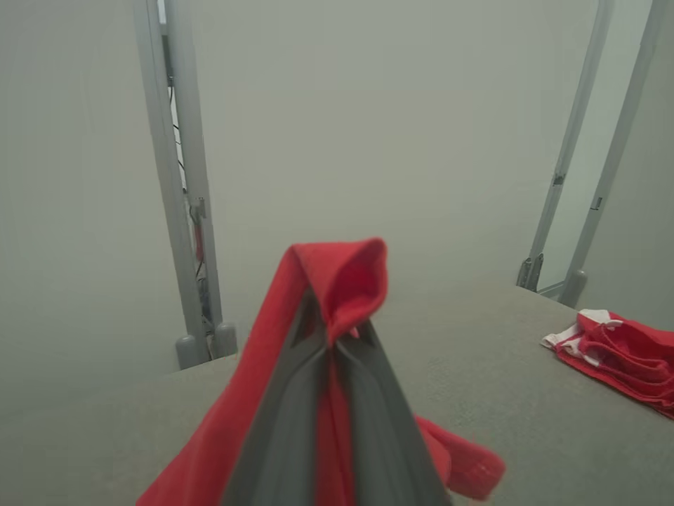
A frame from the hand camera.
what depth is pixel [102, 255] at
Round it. 54cm
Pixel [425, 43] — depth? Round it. 69cm
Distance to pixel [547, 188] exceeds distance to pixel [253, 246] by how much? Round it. 38cm
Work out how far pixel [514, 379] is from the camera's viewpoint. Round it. 39cm
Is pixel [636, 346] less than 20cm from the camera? no
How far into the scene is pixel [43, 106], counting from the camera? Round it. 44cm
